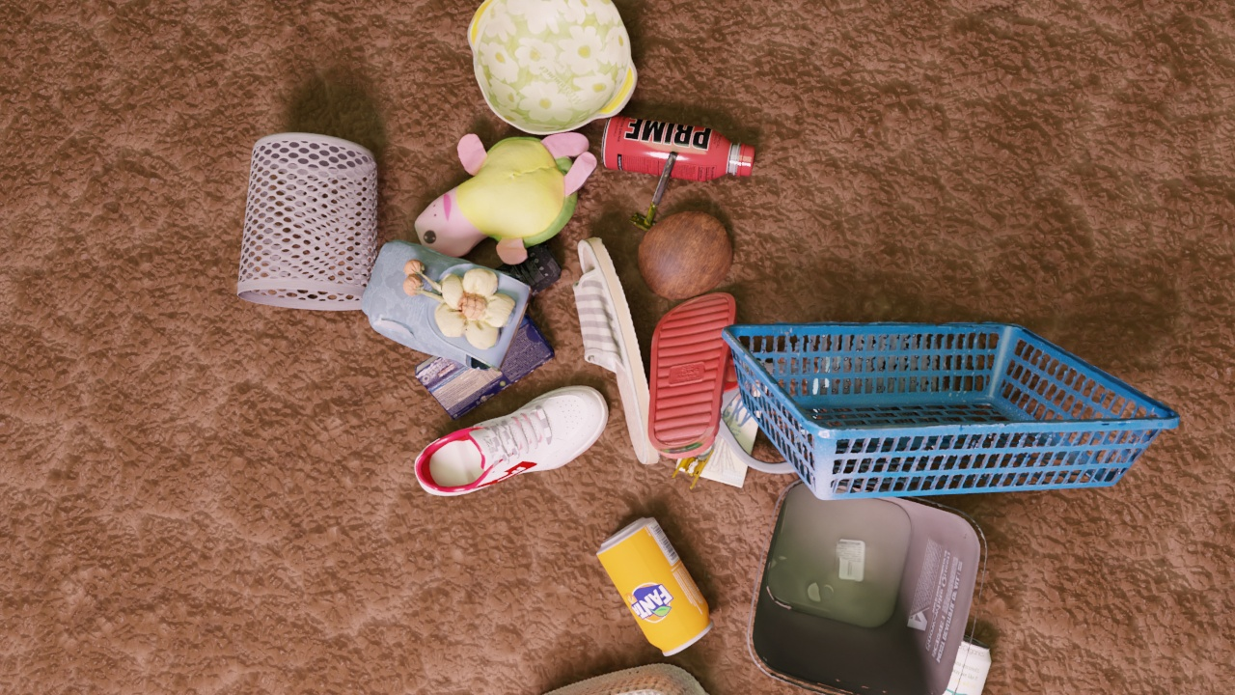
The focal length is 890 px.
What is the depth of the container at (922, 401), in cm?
87.6
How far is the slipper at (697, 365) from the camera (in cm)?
98.0
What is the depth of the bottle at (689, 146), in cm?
104.6
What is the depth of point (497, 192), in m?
1.014
